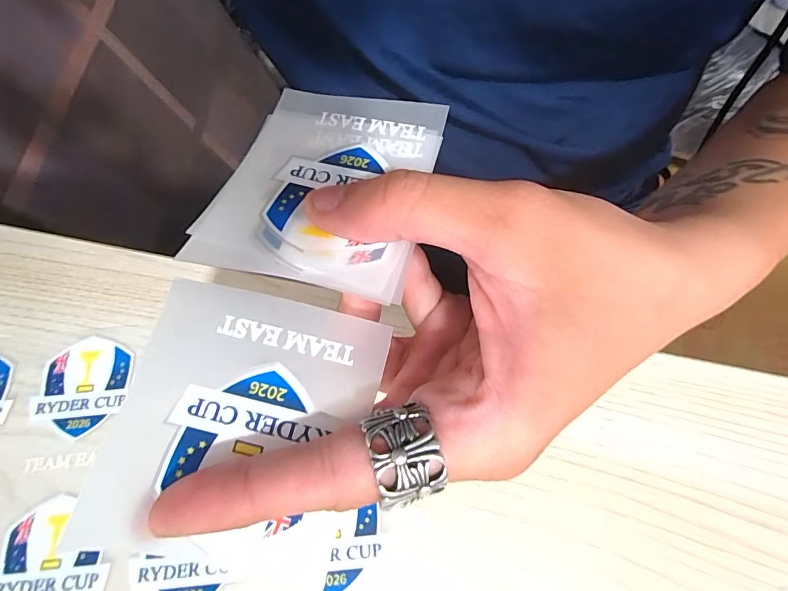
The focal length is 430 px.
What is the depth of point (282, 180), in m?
0.133
